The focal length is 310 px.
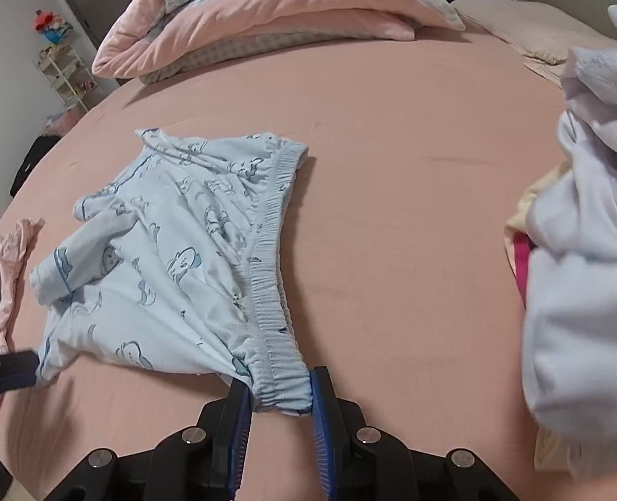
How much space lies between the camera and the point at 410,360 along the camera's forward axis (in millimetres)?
157

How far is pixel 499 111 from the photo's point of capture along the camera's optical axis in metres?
0.297

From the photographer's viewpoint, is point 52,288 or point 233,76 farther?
point 233,76

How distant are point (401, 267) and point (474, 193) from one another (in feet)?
0.319

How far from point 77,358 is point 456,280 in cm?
31.3

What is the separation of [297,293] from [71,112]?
2.609 m

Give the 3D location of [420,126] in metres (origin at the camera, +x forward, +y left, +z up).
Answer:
(0.299, -0.119, 0.134)

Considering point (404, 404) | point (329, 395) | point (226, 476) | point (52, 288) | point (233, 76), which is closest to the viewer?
point (226, 476)

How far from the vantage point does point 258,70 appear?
0.575 meters

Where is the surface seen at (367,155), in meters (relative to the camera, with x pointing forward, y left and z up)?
(0.282, -0.056, 0.090)

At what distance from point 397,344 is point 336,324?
0.039 metres

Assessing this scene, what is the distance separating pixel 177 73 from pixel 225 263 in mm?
947

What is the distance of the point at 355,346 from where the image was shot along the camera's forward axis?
0.170 m

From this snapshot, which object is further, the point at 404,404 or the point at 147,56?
the point at 147,56

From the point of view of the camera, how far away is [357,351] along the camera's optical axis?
6.62 inches

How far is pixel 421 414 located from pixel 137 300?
0.193 metres

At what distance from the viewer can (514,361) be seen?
0.456ft

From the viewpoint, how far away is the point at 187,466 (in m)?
0.058

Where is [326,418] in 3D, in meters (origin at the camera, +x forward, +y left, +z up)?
(0.085, -0.006, -0.050)

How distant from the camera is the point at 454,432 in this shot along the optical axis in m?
0.125

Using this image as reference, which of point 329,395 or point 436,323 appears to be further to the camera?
point 436,323

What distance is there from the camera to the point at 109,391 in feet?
0.604

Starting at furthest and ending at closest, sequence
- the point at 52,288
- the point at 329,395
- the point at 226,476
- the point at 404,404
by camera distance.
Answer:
the point at 52,288 > the point at 404,404 > the point at 329,395 > the point at 226,476
